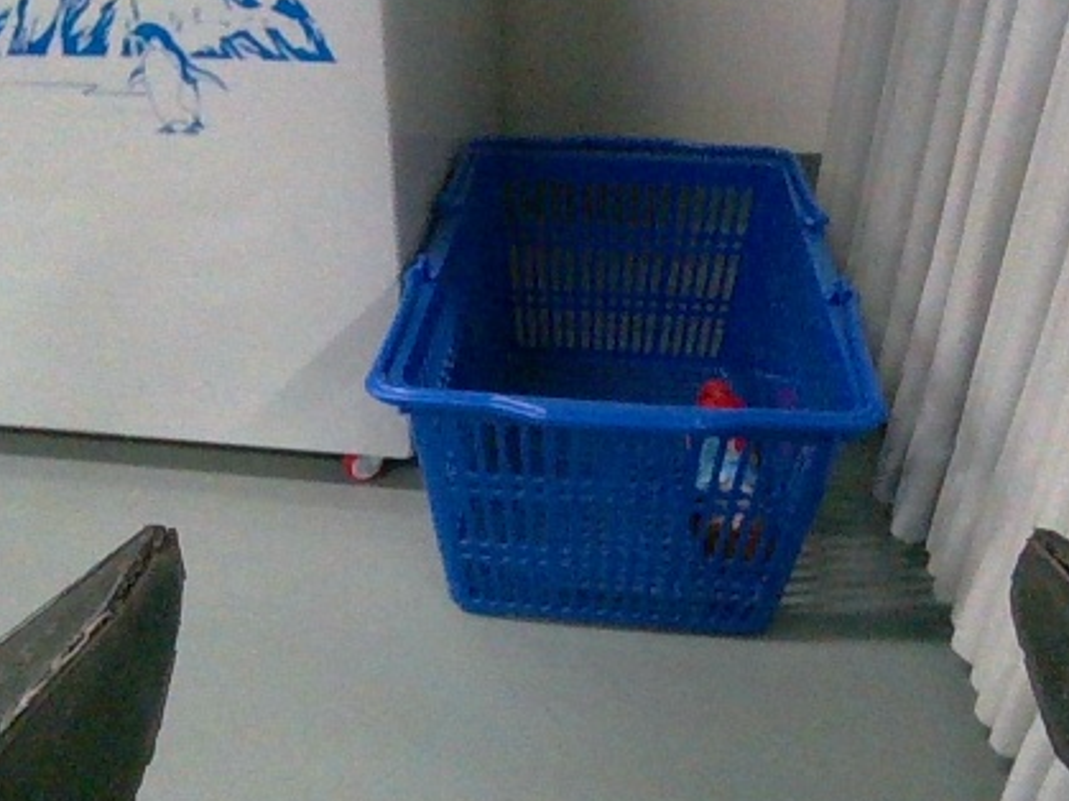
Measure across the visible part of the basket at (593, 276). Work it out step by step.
Actual span ≈ 33.1 cm
Edges: (377, 365), (881, 400)
Span in the image = sqrt((881 - 377)^2 + (400 - 365)^2) = 505 px
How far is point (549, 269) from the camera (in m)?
1.052
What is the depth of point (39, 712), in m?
0.075
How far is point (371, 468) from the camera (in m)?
0.928
